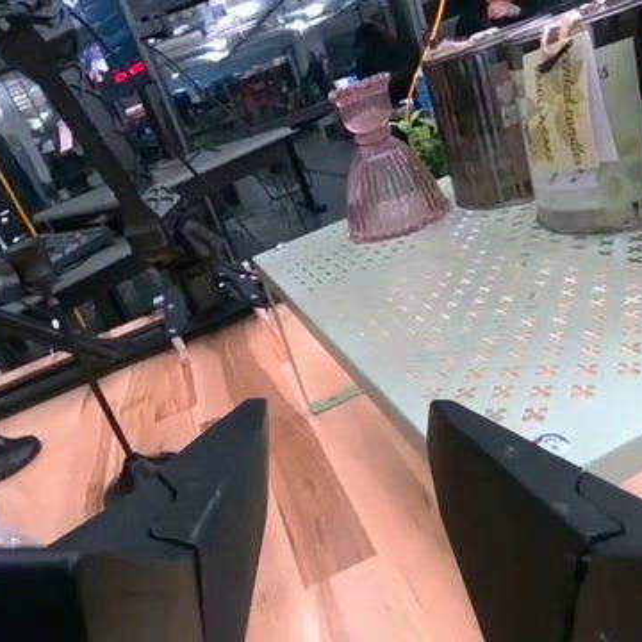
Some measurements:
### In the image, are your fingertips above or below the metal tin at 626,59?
below

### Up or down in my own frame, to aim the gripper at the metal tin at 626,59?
up

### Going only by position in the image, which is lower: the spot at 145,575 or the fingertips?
the spot at 145,575

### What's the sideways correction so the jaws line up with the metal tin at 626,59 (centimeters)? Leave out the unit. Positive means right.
11.4

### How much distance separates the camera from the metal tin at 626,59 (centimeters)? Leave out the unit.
22.2

